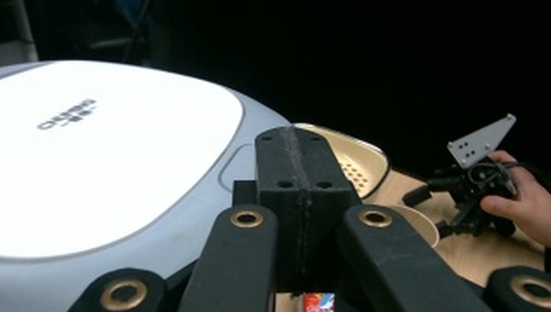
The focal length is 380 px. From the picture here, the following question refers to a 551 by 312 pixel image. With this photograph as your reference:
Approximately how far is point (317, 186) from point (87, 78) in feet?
0.619

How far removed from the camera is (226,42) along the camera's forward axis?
5.070 feet

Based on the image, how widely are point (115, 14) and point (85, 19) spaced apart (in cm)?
16.8

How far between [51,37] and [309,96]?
5.411 feet

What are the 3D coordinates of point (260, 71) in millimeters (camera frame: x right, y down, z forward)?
(-57, -314, 1424)

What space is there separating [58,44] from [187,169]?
235.2 cm

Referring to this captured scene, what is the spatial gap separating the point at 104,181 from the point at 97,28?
2212 millimetres

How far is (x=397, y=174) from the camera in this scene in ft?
2.186

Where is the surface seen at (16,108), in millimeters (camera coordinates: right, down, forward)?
(-131, -24, 185)

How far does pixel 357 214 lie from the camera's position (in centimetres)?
8.3

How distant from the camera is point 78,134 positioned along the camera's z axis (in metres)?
0.172

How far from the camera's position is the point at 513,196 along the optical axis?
1.589 feet

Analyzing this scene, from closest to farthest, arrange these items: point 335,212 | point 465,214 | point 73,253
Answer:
point 335,212, point 73,253, point 465,214

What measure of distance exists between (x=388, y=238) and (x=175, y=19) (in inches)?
65.53

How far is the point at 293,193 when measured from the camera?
0.290ft

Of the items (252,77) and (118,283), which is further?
(252,77)

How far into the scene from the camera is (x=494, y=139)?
19.40 inches

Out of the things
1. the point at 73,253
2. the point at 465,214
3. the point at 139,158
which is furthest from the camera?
the point at 465,214

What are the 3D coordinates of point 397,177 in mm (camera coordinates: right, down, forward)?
(211, 38, 659)

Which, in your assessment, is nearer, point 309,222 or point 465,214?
point 309,222

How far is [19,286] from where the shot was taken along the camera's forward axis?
10.6 centimetres

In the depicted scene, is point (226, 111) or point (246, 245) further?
point (226, 111)

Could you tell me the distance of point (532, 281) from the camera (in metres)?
0.062
